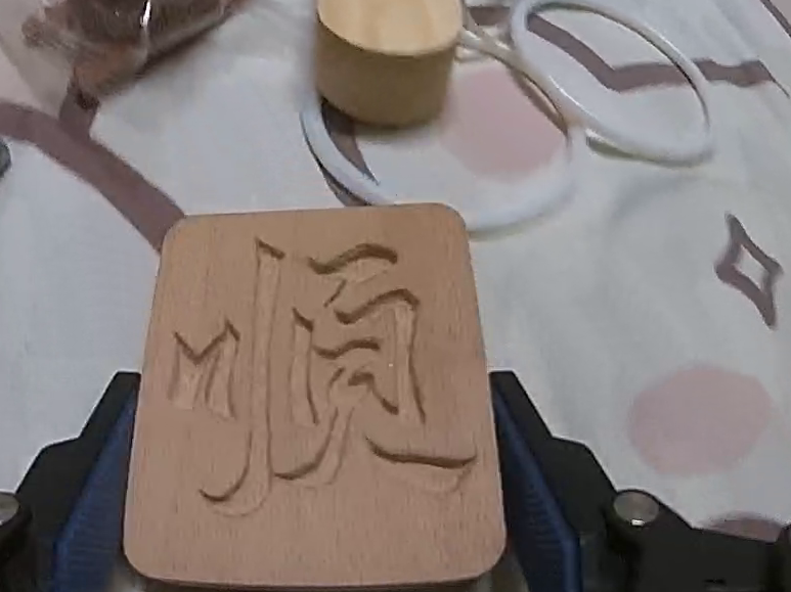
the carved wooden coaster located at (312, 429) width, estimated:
0.060m
